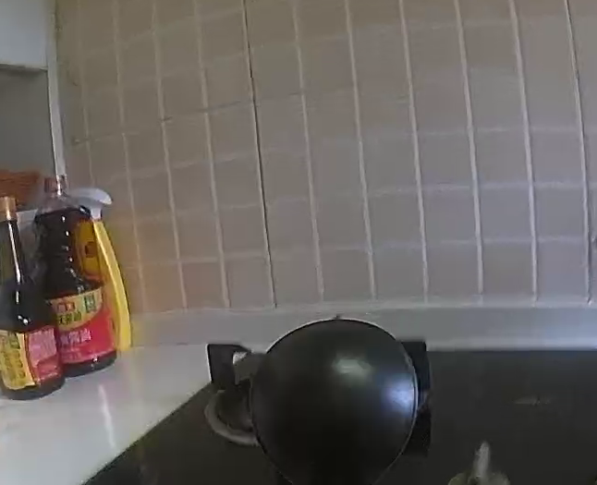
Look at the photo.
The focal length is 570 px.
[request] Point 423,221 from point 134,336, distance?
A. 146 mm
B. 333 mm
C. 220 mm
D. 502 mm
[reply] D.
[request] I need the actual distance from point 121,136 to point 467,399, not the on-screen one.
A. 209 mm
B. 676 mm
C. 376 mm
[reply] B.
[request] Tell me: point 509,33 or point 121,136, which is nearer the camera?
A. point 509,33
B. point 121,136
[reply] A.
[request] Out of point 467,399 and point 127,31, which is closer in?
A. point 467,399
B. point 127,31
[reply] A.
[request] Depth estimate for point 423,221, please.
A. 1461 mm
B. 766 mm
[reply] B.
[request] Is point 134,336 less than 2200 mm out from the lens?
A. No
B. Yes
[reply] B.
